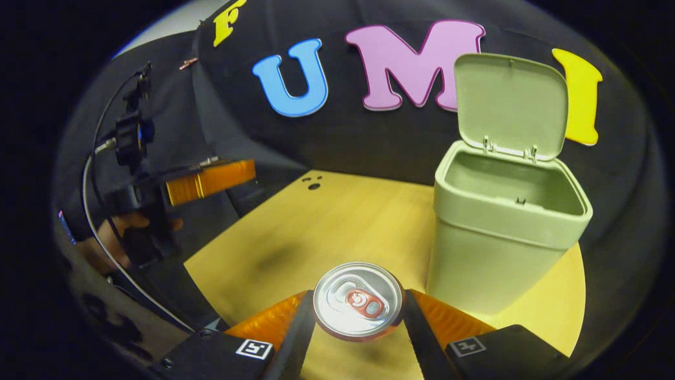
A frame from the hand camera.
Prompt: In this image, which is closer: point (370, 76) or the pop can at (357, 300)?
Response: the pop can at (357, 300)

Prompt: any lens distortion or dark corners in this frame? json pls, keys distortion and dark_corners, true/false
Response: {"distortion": true, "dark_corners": true}

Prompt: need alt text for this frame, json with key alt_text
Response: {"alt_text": "Wide-angle gripper view of a drink can between the fingers, with an open bin on a table and colorful letters on a dark backdrop"}

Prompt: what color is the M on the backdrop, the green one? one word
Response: Pink

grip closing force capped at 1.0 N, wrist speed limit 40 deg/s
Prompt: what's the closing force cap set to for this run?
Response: 1.0 N

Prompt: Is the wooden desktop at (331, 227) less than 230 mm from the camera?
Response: no

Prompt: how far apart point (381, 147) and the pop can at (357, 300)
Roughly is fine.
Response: 571 mm

